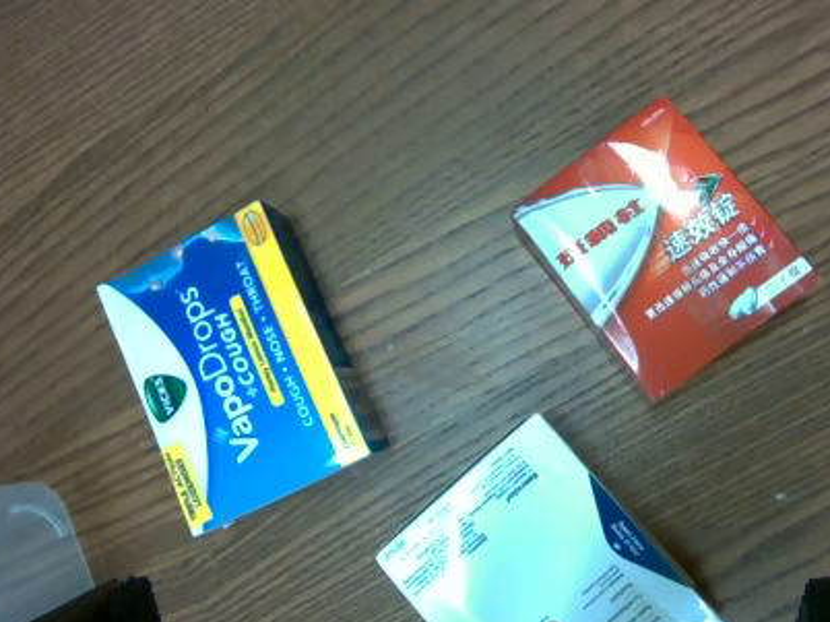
(1) Which half, top or bottom, does the red box near 667,255 occupy after the frame is given a three-quarter turn clockwise?
Solution: top
(2) Which way does the red box near 667,255 travel if it's shoved inward, toward the photo's middle, left or right?
Solution: left
